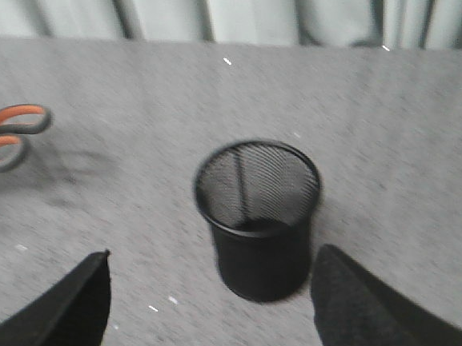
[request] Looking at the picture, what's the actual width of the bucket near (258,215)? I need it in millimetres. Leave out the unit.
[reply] 76
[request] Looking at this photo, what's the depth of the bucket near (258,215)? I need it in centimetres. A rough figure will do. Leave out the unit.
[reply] 35
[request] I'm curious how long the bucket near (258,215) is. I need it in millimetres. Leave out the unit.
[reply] 125
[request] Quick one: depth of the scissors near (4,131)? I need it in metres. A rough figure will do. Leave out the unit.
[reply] 0.37
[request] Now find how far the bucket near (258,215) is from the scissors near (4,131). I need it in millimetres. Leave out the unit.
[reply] 249
